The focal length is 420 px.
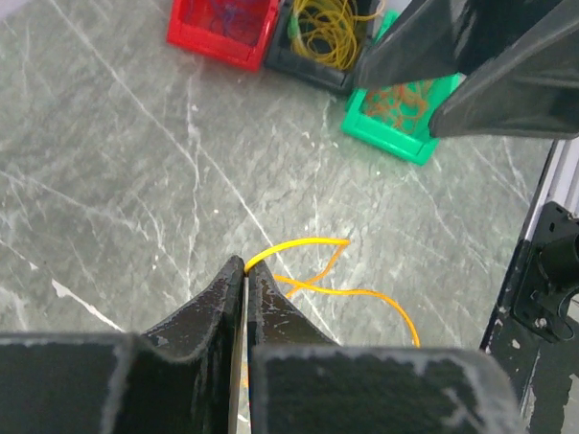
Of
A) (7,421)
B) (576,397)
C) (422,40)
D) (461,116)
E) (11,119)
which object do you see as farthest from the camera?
(576,397)

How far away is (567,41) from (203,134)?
0.41 metres

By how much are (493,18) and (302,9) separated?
435 millimetres

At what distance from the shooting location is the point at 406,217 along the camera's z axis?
0.54 metres

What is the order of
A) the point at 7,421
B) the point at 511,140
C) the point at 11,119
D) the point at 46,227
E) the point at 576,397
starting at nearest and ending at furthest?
1. the point at 7,421
2. the point at 46,227
3. the point at 11,119
4. the point at 576,397
5. the point at 511,140

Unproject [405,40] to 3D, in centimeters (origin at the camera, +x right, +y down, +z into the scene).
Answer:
(5.0, -7.7, 18.3)

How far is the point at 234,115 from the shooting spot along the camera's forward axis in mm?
528

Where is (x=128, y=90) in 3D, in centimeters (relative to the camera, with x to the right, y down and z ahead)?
(-19.8, -15.6, 49.8)

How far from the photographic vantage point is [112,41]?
0.52m

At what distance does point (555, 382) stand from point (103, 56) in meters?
0.68

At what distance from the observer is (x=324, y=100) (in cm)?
57.8

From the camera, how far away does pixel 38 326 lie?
379 millimetres

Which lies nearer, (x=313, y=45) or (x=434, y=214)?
(x=434, y=214)

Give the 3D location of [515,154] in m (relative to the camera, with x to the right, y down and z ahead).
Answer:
(0.340, -0.094, 0.642)

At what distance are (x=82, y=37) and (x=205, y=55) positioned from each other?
6.17 inches

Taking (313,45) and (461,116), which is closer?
(461,116)

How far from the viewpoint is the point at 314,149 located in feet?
1.78

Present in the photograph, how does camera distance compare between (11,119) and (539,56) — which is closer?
(539,56)

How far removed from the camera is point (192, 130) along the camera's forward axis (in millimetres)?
502

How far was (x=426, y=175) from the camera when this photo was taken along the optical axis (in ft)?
1.90

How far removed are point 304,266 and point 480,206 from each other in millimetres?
279

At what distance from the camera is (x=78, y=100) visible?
1.557 feet

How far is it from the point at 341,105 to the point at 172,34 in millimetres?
242
